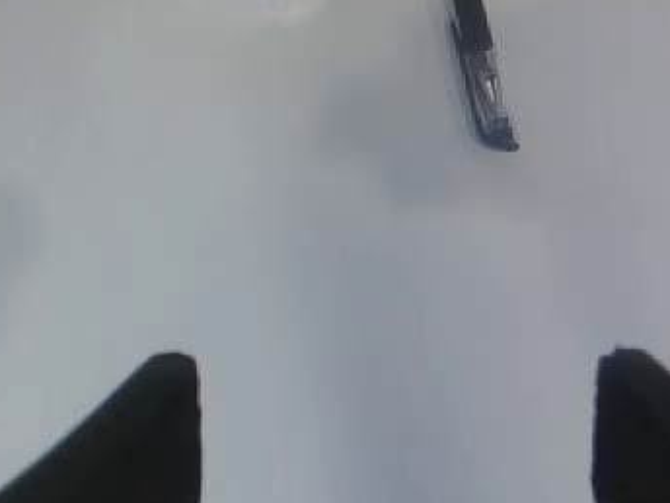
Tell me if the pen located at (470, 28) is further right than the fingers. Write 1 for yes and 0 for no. 1
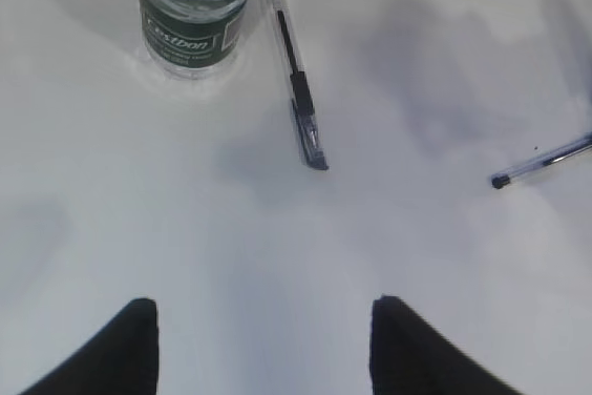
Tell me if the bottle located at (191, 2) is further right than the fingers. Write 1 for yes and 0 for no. 0
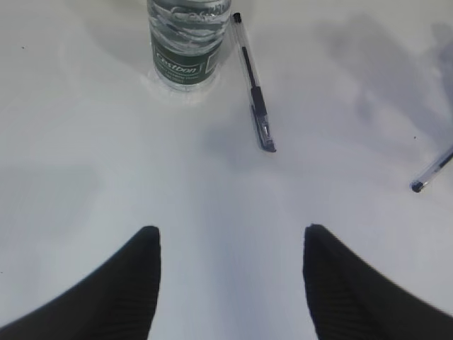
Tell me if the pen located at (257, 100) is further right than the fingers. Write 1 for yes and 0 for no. 1
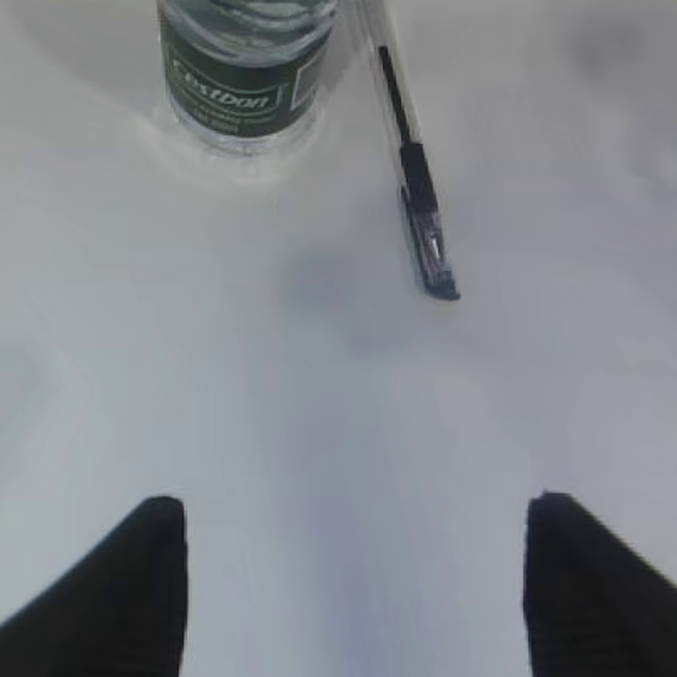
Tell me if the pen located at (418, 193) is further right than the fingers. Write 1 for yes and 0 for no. 1
